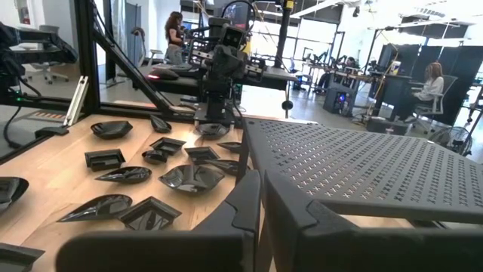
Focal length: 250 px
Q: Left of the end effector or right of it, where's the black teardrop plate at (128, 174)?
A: Left, I think.
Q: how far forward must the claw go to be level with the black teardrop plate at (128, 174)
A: About 0.275 meters along the axis.
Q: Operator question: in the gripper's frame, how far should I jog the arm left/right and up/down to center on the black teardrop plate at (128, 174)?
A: It's 0.201 meters to the left and 0.150 meters down.
